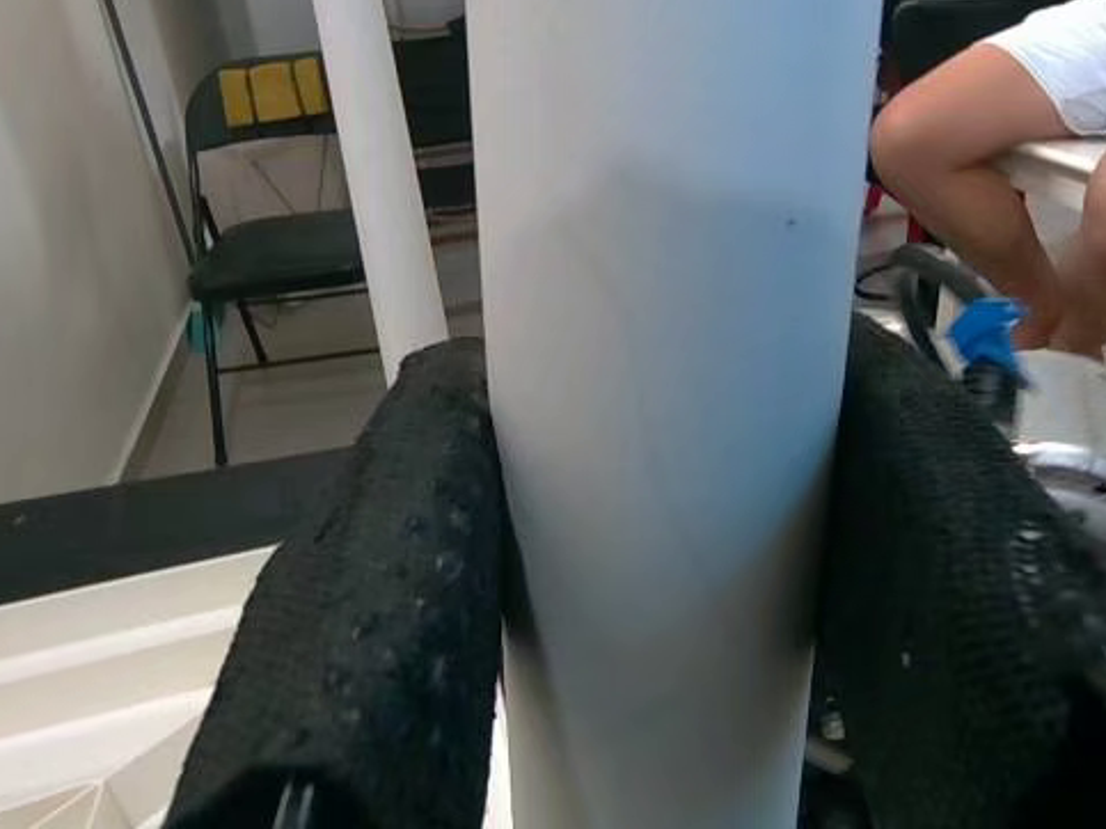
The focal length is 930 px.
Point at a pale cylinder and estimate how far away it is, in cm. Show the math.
Location: (404, 291)
Edges: (326, 64), (389, 51)
Size in the image = sqrt((389 - 326)**2 + (64 - 51)**2) = 64 px
True size ~ 2.8 cm
Depth = focal length * true size / size in the image = 930 * 2.8 / 64 = 40.7 cm
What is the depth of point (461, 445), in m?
0.073
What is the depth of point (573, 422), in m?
0.070
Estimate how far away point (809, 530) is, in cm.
7.6
